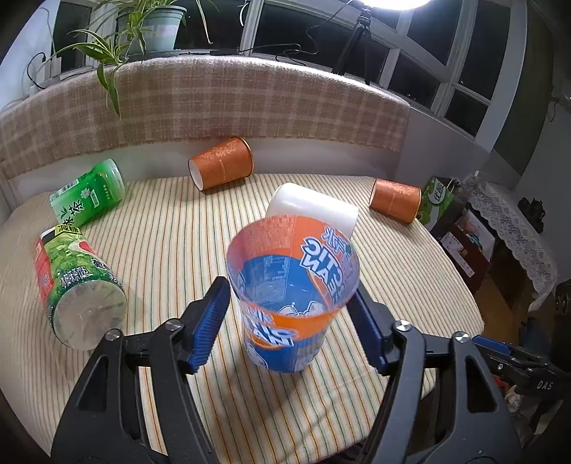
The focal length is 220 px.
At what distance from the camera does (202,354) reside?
0.07 metres

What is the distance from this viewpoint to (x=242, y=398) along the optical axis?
139mm

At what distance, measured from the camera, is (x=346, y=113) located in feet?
1.22

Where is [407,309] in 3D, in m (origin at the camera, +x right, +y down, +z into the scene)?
(0.156, 0.107, 0.237)

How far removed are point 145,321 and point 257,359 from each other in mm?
118

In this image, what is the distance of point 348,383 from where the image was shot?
16.4cm

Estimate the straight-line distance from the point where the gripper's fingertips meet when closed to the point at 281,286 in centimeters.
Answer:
2.0

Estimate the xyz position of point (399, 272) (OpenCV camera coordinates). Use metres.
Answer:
(0.163, 0.067, 0.282)

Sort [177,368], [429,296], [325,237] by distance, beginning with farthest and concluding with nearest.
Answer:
1. [429,296]
2. [325,237]
3. [177,368]

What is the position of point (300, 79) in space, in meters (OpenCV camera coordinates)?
(0.024, -0.237, 0.297)

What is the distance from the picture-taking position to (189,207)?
0.28 m

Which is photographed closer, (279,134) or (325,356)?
(325,356)

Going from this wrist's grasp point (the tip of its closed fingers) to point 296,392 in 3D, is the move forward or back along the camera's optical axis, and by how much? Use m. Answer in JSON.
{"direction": "forward", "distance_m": 0.022}

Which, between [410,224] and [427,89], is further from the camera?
[427,89]

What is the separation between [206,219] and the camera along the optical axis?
0.909 ft

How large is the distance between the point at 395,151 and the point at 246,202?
16.36 inches

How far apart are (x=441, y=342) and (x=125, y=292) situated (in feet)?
0.84

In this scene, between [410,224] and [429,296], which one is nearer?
[429,296]

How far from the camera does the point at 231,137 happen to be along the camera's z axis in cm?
33.5

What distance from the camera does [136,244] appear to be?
0.22 metres

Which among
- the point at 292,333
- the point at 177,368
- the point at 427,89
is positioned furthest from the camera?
the point at 427,89

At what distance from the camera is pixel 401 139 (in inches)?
17.64

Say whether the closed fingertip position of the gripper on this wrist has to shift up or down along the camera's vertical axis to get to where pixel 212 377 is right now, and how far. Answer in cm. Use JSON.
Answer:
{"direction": "down", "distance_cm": 9.4}

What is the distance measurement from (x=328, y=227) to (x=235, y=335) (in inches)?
5.34

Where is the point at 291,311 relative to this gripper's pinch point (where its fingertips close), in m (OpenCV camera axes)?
(0.005, 0.028, 0.025)

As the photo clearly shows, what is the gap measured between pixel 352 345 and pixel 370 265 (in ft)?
0.39

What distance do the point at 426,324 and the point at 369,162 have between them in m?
0.39
